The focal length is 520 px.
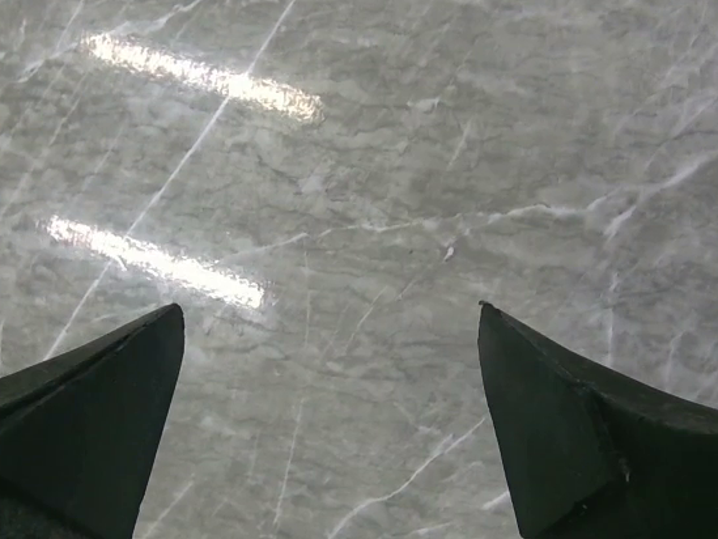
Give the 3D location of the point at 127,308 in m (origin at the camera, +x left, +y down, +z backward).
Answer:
(0.146, 0.024, -0.320)

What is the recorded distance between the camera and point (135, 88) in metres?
0.30

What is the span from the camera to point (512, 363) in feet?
0.39

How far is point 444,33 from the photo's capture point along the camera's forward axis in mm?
275

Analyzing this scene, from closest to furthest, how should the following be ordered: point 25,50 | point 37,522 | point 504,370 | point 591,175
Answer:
point 37,522 < point 504,370 < point 591,175 < point 25,50

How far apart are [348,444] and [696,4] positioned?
30.7 centimetres

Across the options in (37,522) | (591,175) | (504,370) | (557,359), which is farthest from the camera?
(591,175)

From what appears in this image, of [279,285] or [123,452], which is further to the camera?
[279,285]

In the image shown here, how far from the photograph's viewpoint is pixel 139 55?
29.4 centimetres

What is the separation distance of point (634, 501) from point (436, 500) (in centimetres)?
27.3

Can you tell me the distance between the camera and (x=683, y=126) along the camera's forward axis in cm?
27.0

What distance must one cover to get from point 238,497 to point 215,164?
0.696ft

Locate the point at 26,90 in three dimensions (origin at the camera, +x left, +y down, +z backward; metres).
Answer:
(0.204, -0.110, -0.305)

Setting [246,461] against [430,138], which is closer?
[430,138]

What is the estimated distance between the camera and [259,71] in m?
0.29

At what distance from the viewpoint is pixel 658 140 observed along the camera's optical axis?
0.27m

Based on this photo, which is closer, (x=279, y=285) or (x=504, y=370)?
(x=504, y=370)

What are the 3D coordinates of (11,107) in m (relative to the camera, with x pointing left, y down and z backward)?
(0.216, -0.100, -0.308)

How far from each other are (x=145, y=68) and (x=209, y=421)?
220mm

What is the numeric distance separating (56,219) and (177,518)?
0.690 ft

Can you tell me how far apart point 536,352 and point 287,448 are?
0.25 meters

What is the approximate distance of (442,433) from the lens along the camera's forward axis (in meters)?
0.31

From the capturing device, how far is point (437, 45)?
27.6cm
